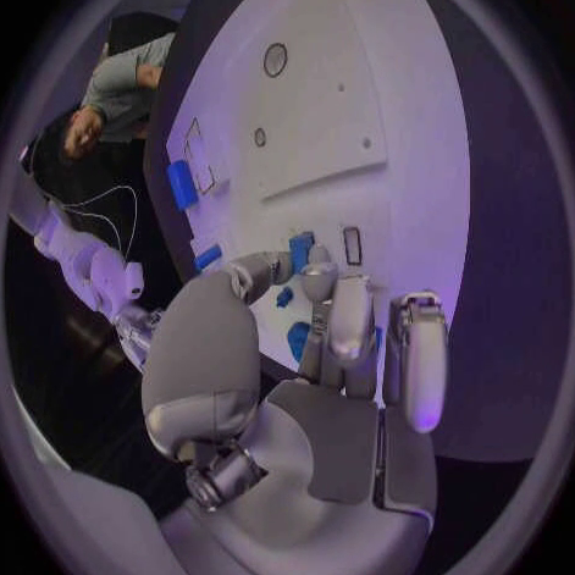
* **real distance point (285, 105) to point (359, 235):** 92 millimeters
* **point (271, 181) distance from lens:** 126 millimeters
* **farther from lens, point (285, 105) or point (219, 136):** point (219, 136)
* **viewer distance to point (359, 235):** 105 millimeters
* **point (339, 108) depth:** 75 millimeters
* **point (209, 206) distance to camera:** 204 millimeters
* **point (294, 361) distance from lens:** 247 millimeters
* **distance point (339, 108) to point (271, 181):** 70 millimeters
